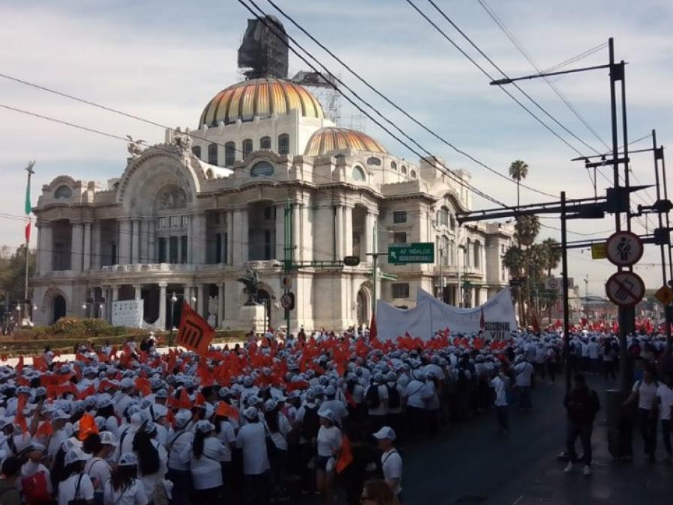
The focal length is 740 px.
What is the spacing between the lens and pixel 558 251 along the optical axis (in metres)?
78.4

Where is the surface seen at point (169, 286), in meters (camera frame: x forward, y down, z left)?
(65.08, 2.97, 14.77)

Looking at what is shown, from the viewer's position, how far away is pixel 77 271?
7043 cm

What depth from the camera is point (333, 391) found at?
1260cm

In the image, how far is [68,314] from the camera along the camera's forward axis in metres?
69.3

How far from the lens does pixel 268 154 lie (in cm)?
6232

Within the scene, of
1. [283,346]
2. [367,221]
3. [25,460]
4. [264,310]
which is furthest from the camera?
[367,221]

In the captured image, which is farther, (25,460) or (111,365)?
(111,365)

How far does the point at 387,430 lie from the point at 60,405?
440 centimetres

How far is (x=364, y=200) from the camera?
66154 mm

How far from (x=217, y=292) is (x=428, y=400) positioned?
169ft

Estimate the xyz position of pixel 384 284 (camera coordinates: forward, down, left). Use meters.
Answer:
(68.92, 2.97, -4.44)

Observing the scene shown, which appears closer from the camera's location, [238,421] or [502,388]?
[238,421]

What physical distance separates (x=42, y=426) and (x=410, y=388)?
8098mm

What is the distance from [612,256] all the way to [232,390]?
6.87 meters

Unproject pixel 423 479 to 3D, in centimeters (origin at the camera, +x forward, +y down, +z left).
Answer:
(1179, 359, -137)

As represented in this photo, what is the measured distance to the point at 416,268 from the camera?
6728 centimetres

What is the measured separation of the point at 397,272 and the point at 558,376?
38598 millimetres

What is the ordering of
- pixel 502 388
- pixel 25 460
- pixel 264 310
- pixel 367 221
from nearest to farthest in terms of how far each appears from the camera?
1. pixel 25 460
2. pixel 502 388
3. pixel 264 310
4. pixel 367 221

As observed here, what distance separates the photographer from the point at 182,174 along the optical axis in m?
65.8

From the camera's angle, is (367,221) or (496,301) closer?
(496,301)

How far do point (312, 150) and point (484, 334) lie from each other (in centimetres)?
4807

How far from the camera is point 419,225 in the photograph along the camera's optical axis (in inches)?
2691
